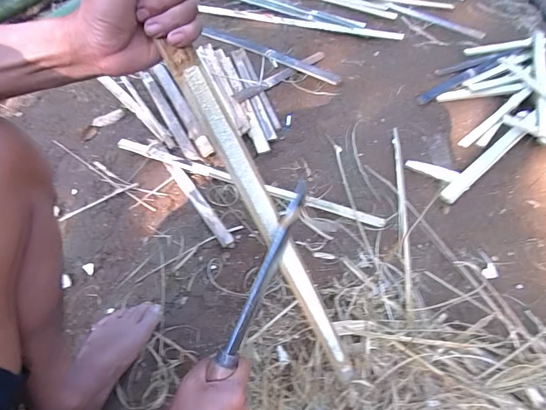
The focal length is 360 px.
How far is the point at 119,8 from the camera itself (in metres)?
0.281

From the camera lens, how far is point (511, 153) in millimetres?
933

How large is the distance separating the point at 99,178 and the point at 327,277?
0.565 m

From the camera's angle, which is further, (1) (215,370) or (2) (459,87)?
(2) (459,87)

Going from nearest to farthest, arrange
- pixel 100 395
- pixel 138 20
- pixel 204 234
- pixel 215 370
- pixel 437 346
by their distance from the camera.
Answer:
pixel 138 20
pixel 215 370
pixel 100 395
pixel 437 346
pixel 204 234

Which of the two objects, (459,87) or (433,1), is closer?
(459,87)

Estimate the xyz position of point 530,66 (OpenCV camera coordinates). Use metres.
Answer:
(0.810, -0.436, 1.137)

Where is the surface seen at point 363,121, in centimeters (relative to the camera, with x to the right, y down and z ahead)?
(24.4, -22.4, 96.7)

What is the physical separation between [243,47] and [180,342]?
922 mm

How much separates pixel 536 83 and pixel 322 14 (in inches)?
28.14

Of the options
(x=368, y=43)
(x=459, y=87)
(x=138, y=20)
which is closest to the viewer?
(x=138, y=20)

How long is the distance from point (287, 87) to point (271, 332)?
0.709 metres

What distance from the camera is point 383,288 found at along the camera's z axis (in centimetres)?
69.4

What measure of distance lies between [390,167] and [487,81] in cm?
50.9

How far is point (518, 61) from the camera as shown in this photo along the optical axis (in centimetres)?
116.8

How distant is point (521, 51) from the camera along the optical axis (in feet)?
3.906

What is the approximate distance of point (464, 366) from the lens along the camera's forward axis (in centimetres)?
59.1

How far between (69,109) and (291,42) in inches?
28.21

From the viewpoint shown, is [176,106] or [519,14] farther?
[519,14]

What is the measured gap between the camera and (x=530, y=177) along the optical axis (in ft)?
3.002

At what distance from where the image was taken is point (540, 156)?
95.9cm

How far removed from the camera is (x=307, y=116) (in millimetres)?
976

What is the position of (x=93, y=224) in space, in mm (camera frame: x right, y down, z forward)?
(-375, 40, 754)
